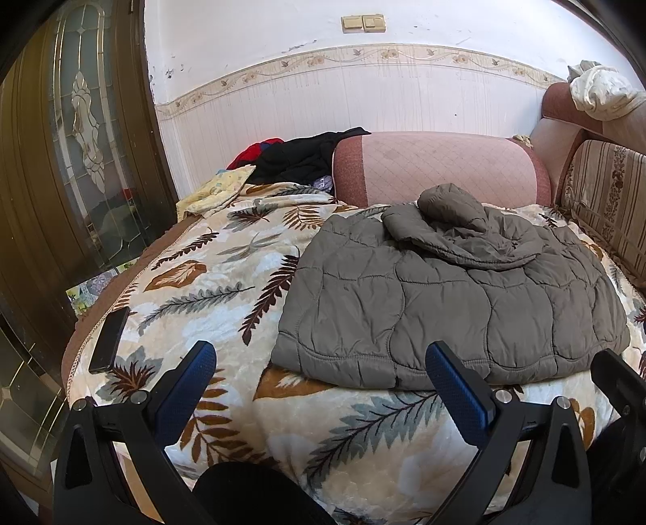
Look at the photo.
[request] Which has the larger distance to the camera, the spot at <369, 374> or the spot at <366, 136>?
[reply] the spot at <366, 136>
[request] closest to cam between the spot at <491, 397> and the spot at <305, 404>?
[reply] the spot at <491, 397>
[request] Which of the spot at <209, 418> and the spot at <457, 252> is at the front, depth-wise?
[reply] the spot at <209, 418>
